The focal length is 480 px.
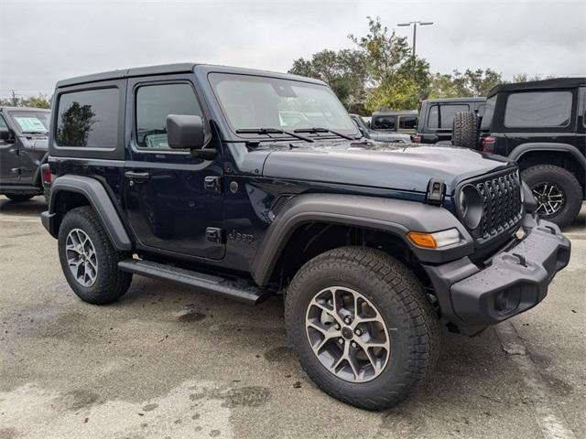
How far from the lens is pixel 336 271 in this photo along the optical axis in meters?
2.53

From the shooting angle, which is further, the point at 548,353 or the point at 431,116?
the point at 431,116

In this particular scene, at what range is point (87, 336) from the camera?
3559 mm

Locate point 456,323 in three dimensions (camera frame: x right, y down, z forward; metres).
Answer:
(0.81, 0.51, 2.38)

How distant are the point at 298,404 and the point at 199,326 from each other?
1323 mm

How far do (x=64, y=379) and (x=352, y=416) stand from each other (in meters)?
1.77

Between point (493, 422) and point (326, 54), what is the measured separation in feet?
201

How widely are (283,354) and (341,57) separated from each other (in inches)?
2313

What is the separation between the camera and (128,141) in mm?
3650

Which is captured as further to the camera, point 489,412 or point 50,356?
point 50,356

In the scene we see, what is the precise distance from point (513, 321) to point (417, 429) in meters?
1.70

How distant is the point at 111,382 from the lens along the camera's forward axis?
290 cm

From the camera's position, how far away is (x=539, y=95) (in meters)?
6.60

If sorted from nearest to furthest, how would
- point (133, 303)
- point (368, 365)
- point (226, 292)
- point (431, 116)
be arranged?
point (368, 365)
point (226, 292)
point (133, 303)
point (431, 116)

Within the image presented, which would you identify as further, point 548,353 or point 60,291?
point 60,291

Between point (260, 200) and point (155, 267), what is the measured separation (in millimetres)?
1177

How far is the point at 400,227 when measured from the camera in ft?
7.57

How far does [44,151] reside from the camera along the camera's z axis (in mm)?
8383

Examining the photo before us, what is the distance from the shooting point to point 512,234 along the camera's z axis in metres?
3.02

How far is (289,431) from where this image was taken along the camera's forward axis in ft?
7.96

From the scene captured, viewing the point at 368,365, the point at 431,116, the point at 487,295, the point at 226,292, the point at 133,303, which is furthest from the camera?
the point at 431,116

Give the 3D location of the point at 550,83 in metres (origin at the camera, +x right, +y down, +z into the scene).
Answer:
(3.47, -1.83, 6.51)

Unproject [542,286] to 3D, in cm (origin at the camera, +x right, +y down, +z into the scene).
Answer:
(123, 33, 238)
